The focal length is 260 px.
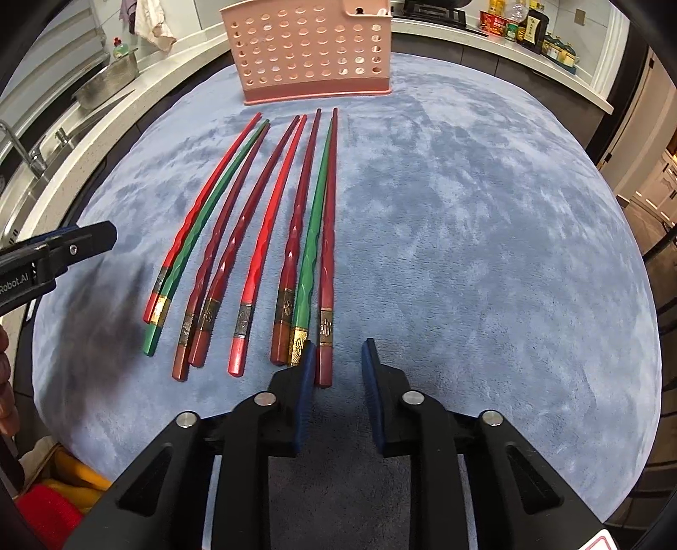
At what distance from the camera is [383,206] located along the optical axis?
16.4 cm

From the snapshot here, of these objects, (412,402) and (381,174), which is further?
(381,174)

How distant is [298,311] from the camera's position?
0.134 meters

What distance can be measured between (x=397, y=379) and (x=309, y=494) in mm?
76

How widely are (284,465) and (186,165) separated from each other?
261 mm

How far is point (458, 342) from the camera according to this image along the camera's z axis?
0.123 meters

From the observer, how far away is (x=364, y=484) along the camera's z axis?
0.096m

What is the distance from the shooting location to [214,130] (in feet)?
0.768

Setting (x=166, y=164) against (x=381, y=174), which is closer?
(x=381, y=174)

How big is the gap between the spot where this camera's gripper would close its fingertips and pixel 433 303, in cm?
5.5

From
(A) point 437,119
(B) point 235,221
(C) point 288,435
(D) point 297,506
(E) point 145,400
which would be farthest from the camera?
(A) point 437,119

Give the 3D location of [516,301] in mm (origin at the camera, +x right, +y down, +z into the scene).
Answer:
(103, 10, 129)

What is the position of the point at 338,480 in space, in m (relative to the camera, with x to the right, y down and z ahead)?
(-0.001, 0.092, 0.098)

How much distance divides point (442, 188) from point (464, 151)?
0.196ft

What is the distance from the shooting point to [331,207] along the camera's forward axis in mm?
166

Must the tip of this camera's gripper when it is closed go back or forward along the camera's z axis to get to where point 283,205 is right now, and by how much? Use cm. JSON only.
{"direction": "forward", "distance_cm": 4.2}

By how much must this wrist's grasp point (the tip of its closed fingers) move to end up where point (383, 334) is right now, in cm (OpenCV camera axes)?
(2.1, -1.2, 0.0)

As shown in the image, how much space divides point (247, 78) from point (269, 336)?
30.0 centimetres

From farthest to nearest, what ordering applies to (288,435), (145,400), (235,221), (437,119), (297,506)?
1. (437,119)
2. (235,221)
3. (145,400)
4. (297,506)
5. (288,435)

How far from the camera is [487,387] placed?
11.1 centimetres

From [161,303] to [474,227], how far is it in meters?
0.208

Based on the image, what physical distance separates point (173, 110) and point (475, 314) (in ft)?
1.661

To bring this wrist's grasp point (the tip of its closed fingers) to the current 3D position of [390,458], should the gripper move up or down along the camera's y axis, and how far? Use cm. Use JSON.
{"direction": "down", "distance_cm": 4.5}

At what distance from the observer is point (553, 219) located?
5.98 inches

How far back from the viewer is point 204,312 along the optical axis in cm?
13.6

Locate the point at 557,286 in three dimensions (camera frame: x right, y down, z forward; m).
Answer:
(0.144, 0.001, 0.129)

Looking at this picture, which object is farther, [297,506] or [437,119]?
[437,119]
